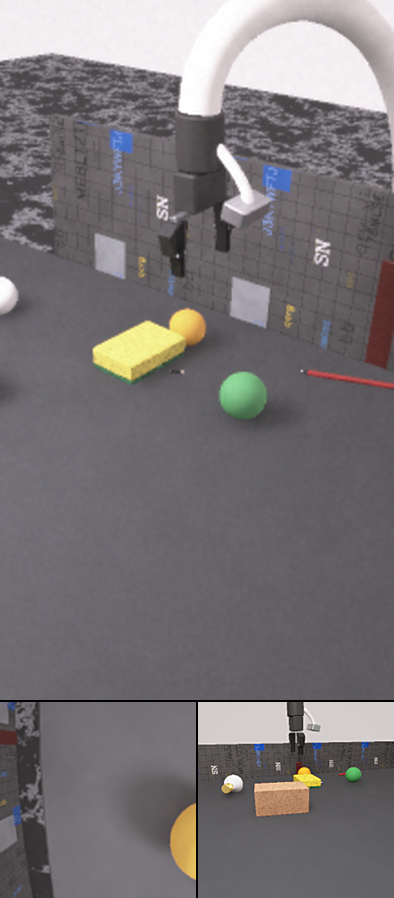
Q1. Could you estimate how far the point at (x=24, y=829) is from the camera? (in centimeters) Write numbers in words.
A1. eighty-eight centimetres

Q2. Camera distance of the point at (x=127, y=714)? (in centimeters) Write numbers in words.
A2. eighteen centimetres

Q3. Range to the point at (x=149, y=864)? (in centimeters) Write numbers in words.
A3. nineteen centimetres

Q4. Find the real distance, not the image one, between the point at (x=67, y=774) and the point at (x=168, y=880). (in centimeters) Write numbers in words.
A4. eleven centimetres

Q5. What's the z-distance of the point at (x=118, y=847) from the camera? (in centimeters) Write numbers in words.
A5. nineteen centimetres

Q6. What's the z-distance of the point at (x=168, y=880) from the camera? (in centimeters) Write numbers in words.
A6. nineteen centimetres

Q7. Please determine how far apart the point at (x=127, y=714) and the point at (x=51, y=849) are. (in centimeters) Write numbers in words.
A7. eleven centimetres

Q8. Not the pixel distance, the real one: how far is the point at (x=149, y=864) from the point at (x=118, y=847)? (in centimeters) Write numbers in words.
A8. three centimetres

